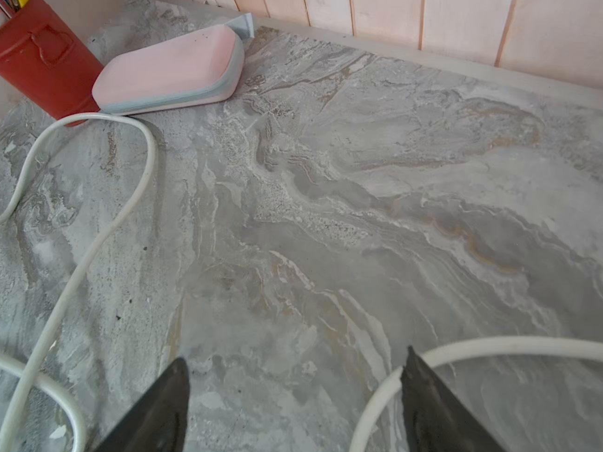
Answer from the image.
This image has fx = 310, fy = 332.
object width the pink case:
72 mm
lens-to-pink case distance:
306 mm
